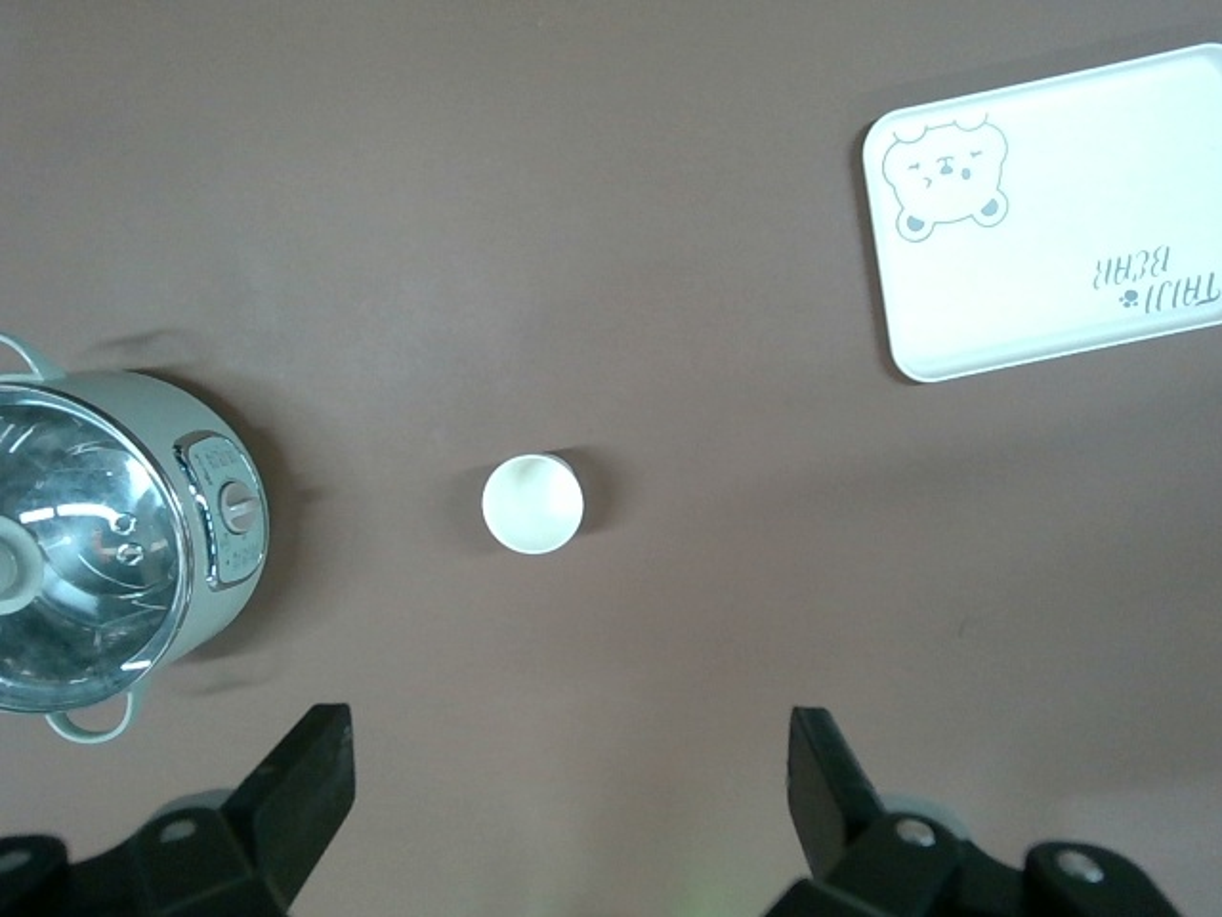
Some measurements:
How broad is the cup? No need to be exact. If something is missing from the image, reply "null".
The physical width of the cup comes out to 0.08 m.
